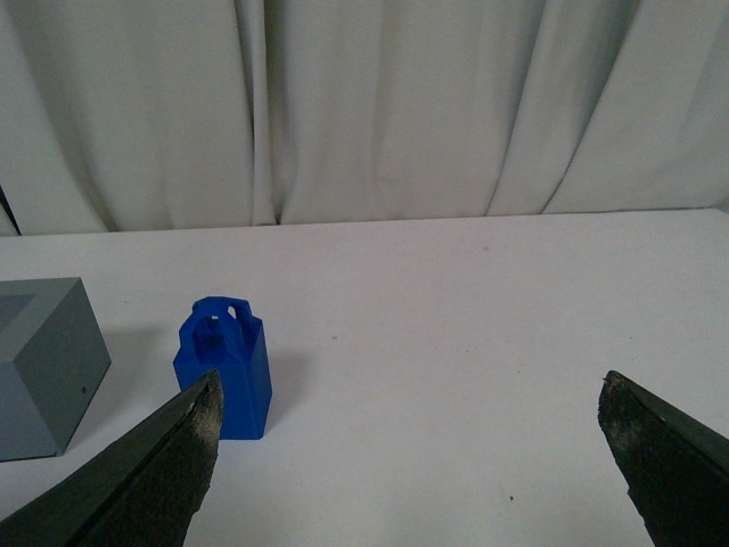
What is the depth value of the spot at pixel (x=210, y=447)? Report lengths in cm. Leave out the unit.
9.2
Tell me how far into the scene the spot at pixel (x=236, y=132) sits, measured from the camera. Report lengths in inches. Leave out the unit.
19.9
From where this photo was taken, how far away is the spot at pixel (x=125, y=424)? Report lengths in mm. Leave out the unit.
313
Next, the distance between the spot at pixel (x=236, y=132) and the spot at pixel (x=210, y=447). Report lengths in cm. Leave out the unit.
47.1
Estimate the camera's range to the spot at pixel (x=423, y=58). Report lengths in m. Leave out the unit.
0.485
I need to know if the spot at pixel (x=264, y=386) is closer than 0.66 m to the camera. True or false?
true
